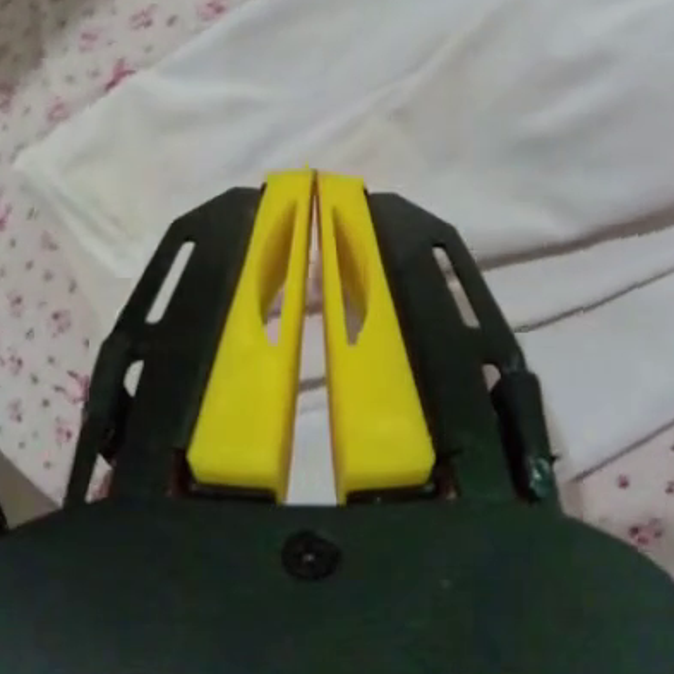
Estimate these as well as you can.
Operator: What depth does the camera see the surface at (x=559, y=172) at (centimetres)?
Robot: About 17.9 cm.
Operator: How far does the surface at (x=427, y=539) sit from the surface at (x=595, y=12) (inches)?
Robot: About 8.5 in.
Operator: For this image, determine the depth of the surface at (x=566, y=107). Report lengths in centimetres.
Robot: About 17.2 cm.
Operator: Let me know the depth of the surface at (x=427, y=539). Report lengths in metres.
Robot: About 0.058 m.
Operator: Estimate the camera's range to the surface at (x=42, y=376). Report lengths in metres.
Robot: About 0.297 m.
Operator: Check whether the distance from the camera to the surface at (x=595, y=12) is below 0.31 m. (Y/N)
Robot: Y.
